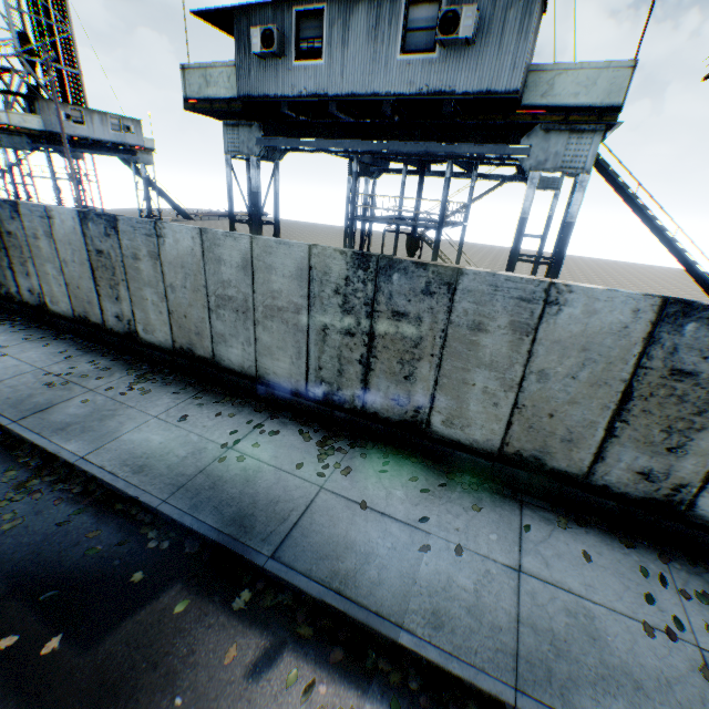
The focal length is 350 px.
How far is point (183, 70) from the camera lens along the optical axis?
9680 millimetres

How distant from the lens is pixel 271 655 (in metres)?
3.74

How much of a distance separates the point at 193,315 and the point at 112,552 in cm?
462

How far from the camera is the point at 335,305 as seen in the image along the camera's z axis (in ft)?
20.1

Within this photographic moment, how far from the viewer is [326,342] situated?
6484 mm

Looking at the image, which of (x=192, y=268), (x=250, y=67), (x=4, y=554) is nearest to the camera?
(x=4, y=554)

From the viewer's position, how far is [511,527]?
17.1ft

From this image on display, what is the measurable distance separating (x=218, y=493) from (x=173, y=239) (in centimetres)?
504

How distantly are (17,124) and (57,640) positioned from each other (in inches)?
1174

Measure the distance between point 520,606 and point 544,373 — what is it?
9.67 feet

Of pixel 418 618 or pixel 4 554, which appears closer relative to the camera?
pixel 418 618

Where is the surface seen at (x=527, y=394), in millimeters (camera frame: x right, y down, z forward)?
(2585, 603, 5285)

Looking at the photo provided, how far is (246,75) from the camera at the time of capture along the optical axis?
8.98m

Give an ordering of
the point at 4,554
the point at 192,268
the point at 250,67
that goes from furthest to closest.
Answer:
the point at 250,67 → the point at 192,268 → the point at 4,554

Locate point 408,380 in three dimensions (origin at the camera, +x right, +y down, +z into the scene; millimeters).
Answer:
(916, 444, 6047)

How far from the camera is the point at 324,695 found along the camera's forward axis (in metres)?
3.48

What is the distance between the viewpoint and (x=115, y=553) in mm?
4605

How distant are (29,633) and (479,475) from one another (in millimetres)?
6063

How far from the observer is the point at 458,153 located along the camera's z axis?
8734mm

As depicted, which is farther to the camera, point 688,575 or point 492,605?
point 688,575

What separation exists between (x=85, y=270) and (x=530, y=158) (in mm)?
11024

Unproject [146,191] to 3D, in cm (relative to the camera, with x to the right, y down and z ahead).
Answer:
(-1807, -1422, 3084)
